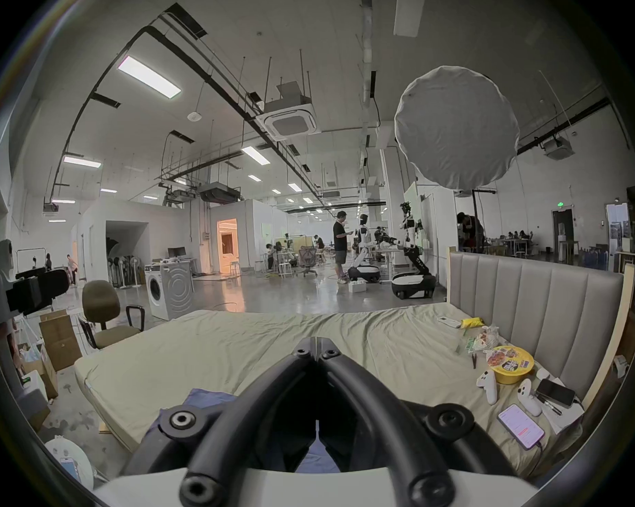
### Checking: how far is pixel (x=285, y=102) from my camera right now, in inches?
107.3 in

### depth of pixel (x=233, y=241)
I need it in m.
7.752 m

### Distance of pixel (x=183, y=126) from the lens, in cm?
444.2 cm

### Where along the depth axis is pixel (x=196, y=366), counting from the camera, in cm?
61.0 cm

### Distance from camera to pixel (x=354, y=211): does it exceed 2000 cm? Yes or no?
no

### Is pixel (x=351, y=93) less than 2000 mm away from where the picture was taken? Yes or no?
no

